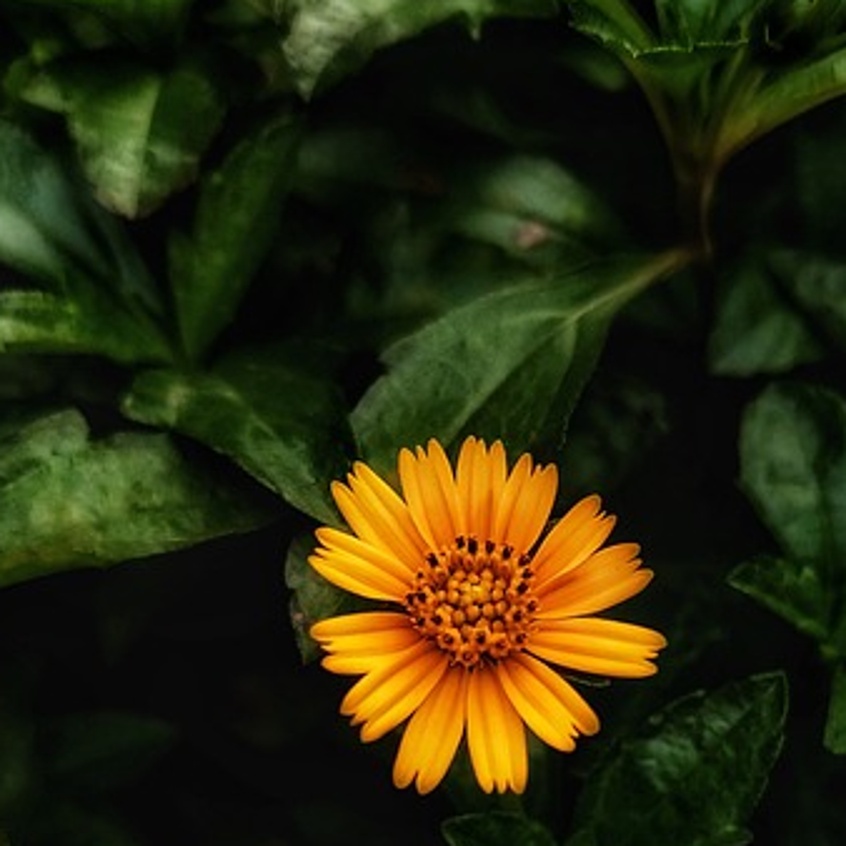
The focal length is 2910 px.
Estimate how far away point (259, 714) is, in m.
0.273
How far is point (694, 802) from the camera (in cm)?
24.4
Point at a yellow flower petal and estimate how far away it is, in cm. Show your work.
Pixel: (599, 647)
Opposite edges: (531, 639), (657, 652)
Size in the image = sqrt((657 - 531)**2 + (652 - 639)**2) = 127 px
Actual size ~ 1.0 cm
Depth = focal length * actual size / size in the image = 2910 * 1.0 / 127 = 22.9 cm
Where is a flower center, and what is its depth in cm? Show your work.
Pixel: (474, 601)
Opposite edges: (454, 667), (491, 541)
Size in the image = sqrt((491 - 454)**2 + (667 - 541)**2) = 131 px
Actual size ~ 1.0 cm
Depth = focal length * actual size / size in the image = 2910 * 1.0 / 131 = 22.2 cm
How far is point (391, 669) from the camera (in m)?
0.232
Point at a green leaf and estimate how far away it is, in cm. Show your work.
Pixel: (501, 361)
Opposite edges: (359, 441), (679, 261)
Size in the image = sqrt((679 - 359)**2 + (441 - 261)**2) = 367 px
Actual size ~ 3.1 cm
Depth = focal length * actual size / size in the image = 2910 * 3.1 / 367 = 24.6 cm
